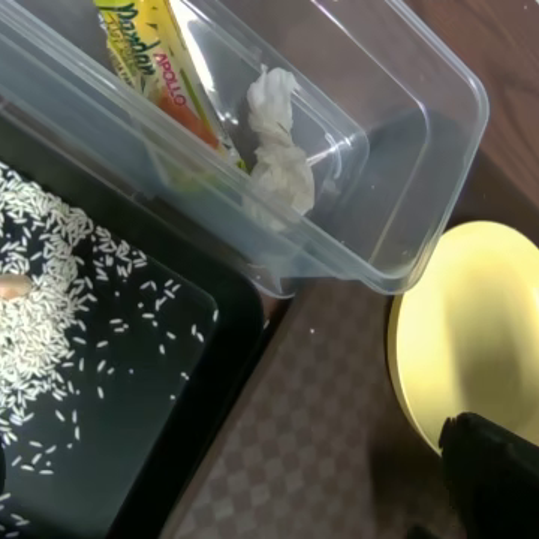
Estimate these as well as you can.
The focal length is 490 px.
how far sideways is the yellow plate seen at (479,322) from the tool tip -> Probably 20.4 centimeters right.
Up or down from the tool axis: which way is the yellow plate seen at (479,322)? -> Move the gripper down.
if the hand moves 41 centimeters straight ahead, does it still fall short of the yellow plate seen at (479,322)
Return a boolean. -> false
